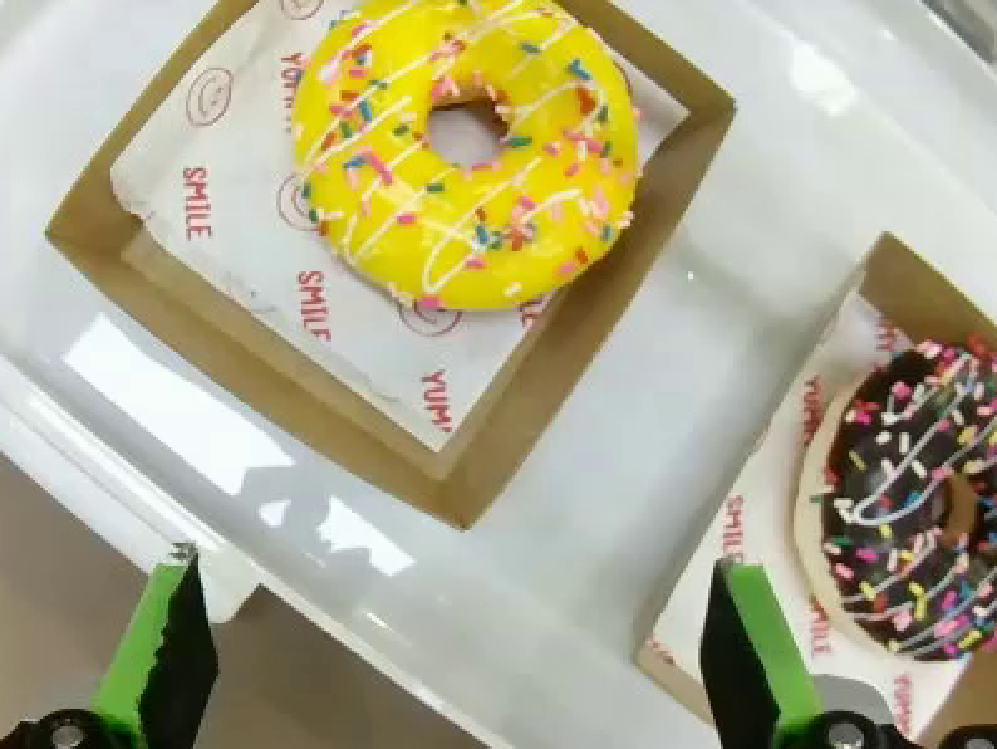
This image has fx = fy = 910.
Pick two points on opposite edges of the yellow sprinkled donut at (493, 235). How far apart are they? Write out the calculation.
Actual size ≈ 9.2 cm
Opposite edges: (302, 192), (629, 94)
Apparent size = √((629 - 302)² + (192 - 94)²) = 341 px
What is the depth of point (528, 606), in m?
0.241
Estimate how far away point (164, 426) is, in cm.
23.5
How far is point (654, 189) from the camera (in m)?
0.246
